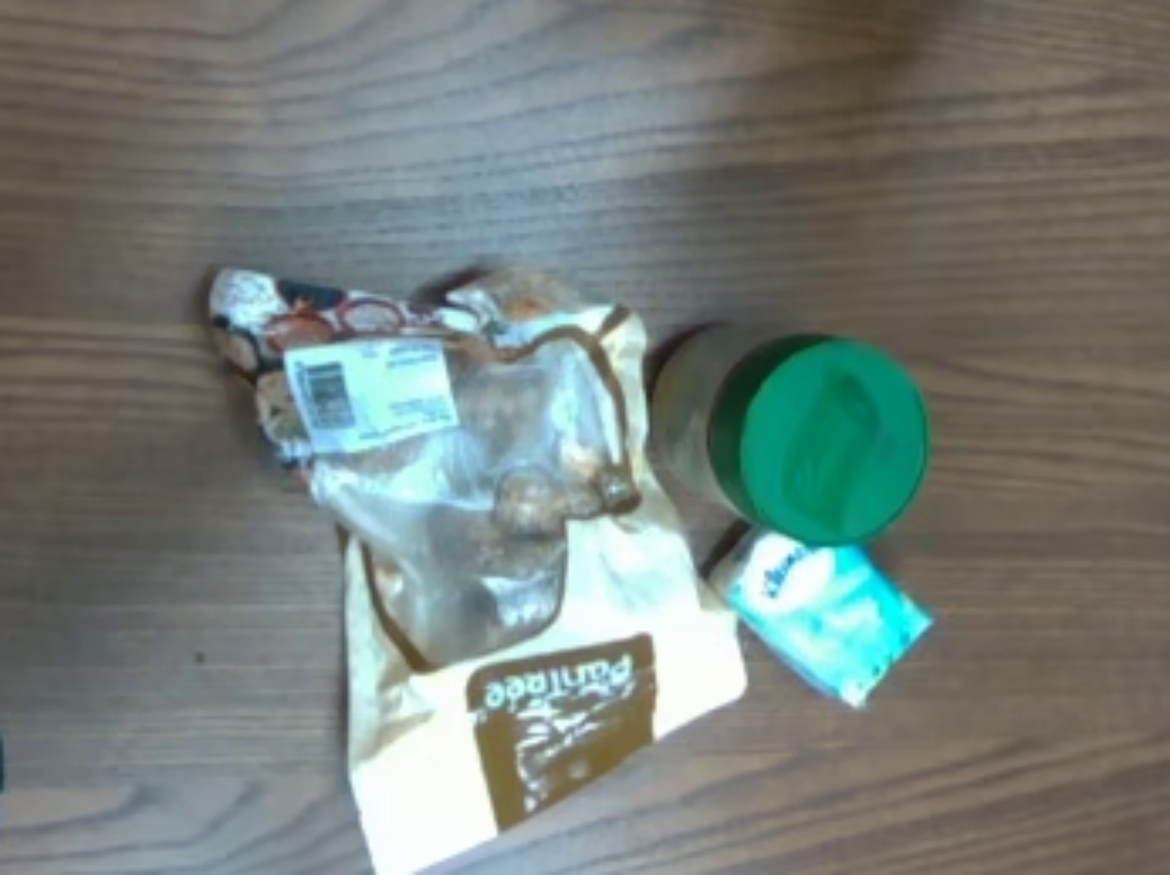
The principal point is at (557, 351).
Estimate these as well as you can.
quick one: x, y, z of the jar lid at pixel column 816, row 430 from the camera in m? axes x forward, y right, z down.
(0.342, 0.081, 0.025)
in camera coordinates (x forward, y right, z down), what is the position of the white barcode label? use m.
(0.346, -0.059, 0.010)
